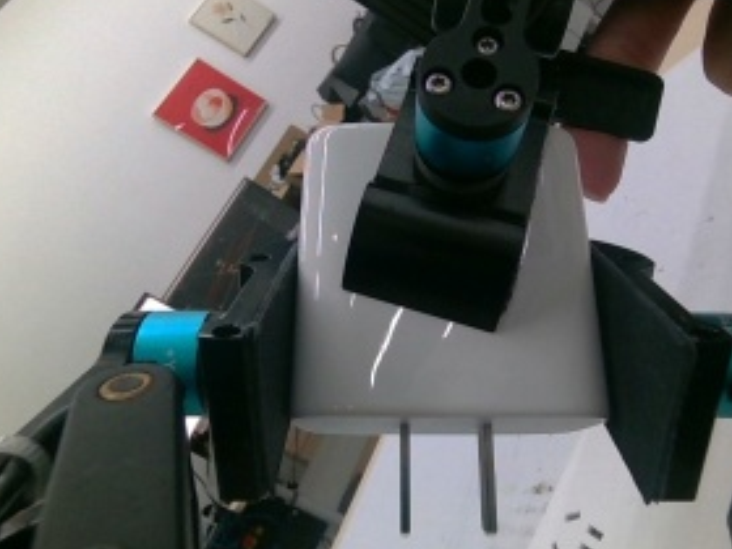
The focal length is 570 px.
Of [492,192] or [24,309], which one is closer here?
[492,192]

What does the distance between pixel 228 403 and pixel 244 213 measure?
194.9 centimetres

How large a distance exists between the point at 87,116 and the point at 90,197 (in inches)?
17.80

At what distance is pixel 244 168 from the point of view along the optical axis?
10.620 ft

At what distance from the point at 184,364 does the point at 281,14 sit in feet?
12.32

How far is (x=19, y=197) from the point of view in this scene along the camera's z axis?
294.8 centimetres

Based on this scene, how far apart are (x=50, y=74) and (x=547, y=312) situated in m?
3.62

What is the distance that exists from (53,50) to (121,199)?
90.4 centimetres

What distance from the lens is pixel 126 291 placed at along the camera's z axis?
117.26 inches

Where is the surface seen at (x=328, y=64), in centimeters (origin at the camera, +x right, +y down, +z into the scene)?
(-22.8, -127.9, 346.8)

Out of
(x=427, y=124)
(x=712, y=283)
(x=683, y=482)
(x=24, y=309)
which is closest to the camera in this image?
(x=683, y=482)

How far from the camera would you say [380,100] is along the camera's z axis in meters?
2.37

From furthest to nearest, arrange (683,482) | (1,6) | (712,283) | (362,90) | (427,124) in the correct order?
(1,6), (362,90), (712,283), (427,124), (683,482)

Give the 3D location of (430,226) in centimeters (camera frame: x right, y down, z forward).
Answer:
(1.1, -0.9, 10.0)

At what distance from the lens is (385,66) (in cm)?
248.7

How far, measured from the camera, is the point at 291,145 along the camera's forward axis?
130.65 inches

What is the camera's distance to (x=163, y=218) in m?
3.09

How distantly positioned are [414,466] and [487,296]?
367 mm

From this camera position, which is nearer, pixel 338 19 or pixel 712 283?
pixel 712 283

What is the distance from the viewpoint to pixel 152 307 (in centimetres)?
180.0

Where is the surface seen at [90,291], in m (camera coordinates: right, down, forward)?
(-1.400, 0.086, 2.938)

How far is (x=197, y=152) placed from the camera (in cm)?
319.0

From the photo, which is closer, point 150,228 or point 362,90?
point 362,90
